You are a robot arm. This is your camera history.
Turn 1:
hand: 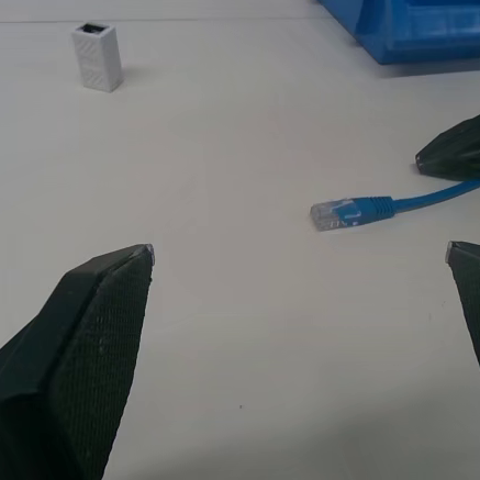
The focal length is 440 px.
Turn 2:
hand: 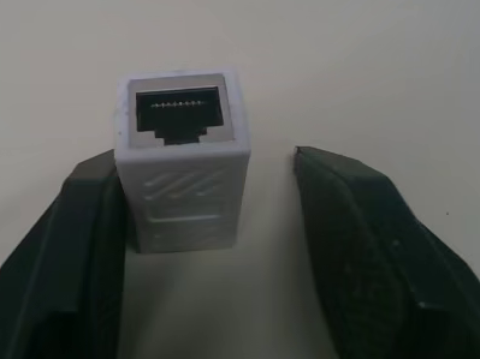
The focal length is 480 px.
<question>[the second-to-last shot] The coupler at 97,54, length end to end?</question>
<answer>3.7 cm.</answer>
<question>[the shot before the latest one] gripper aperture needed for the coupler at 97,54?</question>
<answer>2.3 cm.</answer>
